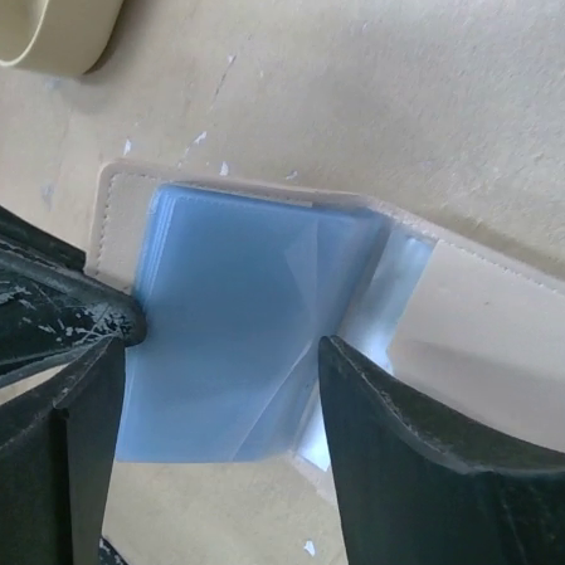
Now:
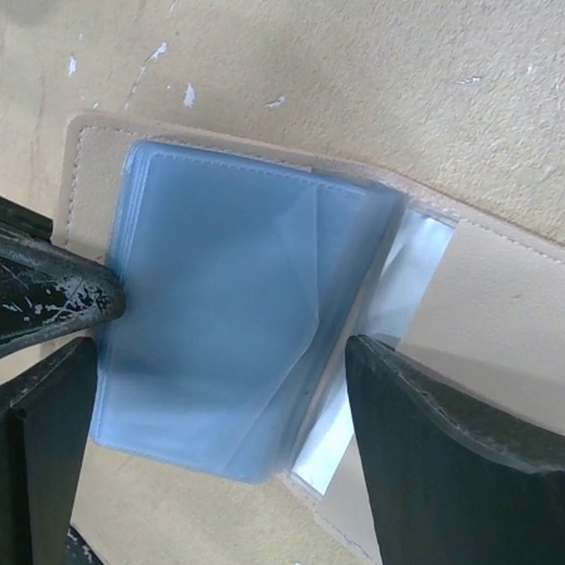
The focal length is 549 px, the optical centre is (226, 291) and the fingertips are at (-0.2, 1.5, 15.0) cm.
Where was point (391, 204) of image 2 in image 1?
[377, 228]
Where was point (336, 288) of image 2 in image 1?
[330, 303]
